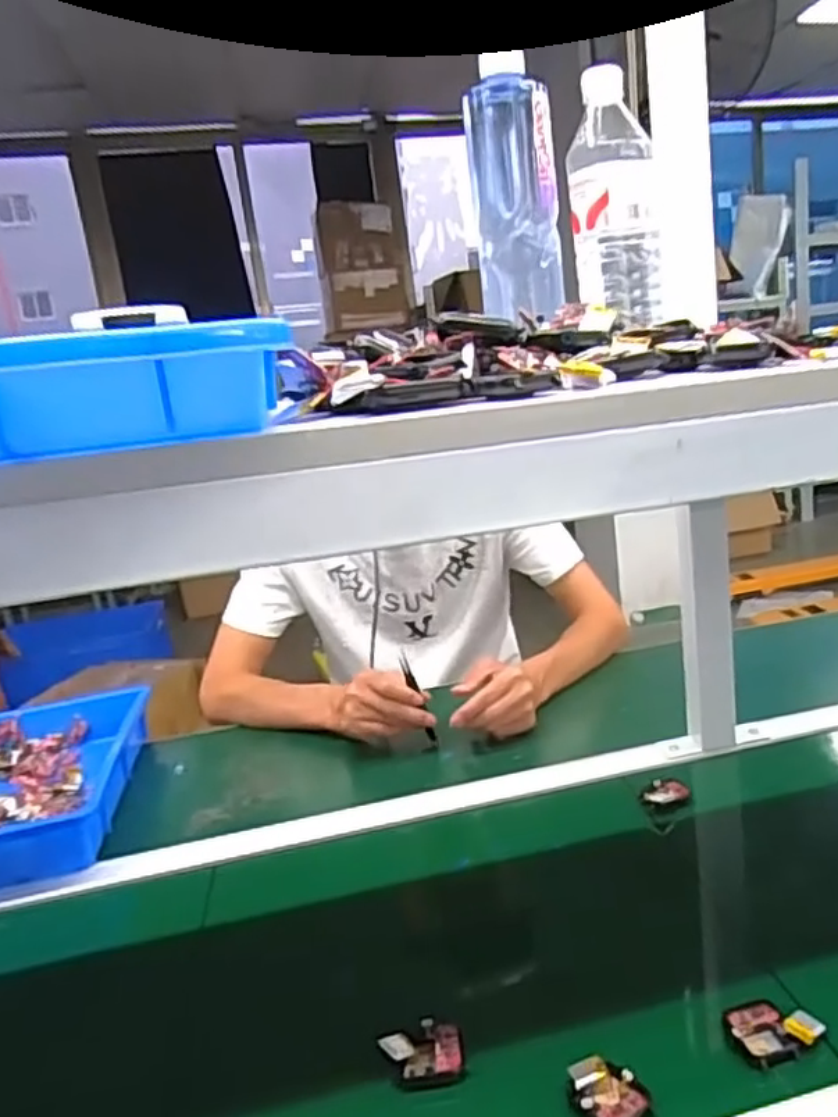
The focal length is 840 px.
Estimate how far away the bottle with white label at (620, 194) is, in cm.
66.4
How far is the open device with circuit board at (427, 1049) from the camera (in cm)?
54.2
